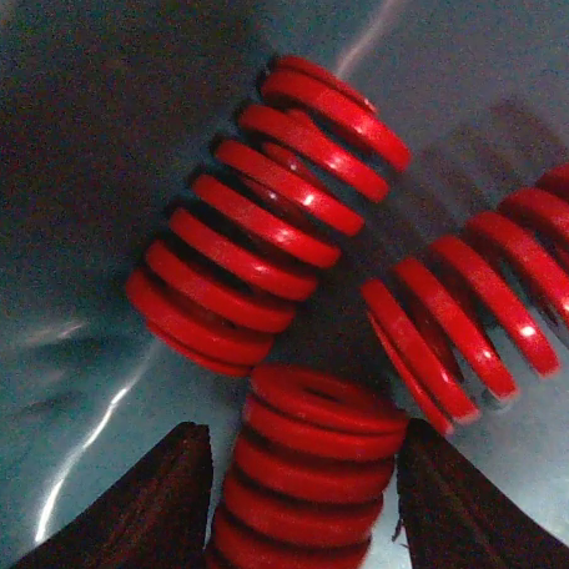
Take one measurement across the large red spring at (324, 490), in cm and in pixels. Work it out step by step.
True span ≈ 2.7 cm
Edges: (231, 466), (380, 506)
Apparent span = √((380 − 231)² + (506 − 466)²) = 154 px
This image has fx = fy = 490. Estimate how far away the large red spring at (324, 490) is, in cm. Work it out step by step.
Depth = focal length × true span / apparent span = 490 × 2.7 / 154 = 8.6 cm
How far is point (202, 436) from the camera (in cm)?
8.7
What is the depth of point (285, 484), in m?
0.079
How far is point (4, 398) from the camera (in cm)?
8.4
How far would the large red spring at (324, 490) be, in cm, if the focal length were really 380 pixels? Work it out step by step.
Depth = focal length × true span / apparent span = 380 × 2.7 / 154 = 6.7 cm
